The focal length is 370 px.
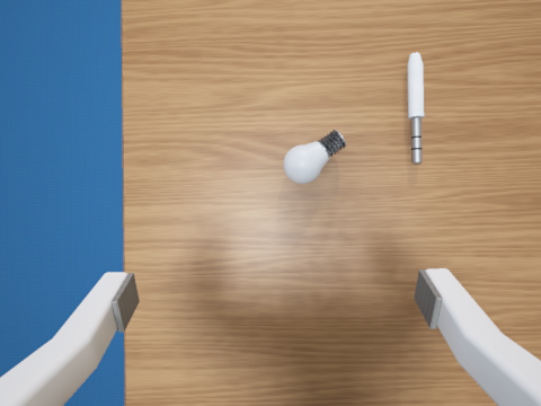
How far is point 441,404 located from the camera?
23.6 centimetres

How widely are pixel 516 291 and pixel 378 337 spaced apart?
9.2 centimetres

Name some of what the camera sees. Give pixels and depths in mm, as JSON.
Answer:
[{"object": "bulb", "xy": [311, 157], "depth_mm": 225}, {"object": "plug", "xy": [415, 104], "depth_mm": 235}]

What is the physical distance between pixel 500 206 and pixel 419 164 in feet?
0.194

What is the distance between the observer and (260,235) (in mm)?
248

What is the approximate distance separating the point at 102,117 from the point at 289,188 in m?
1.016

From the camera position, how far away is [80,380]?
0.098 m

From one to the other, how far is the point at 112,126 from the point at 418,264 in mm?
1053

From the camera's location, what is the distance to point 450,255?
239 millimetres

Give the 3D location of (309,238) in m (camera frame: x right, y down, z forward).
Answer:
(0.026, 0.024, 0.246)

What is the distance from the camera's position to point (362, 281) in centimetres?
24.2

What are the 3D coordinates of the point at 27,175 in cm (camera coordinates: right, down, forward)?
(-71.8, -8.1, 110.6)

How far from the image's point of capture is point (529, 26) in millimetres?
241

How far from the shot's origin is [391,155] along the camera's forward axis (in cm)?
24.4

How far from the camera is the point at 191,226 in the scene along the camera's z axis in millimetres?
252
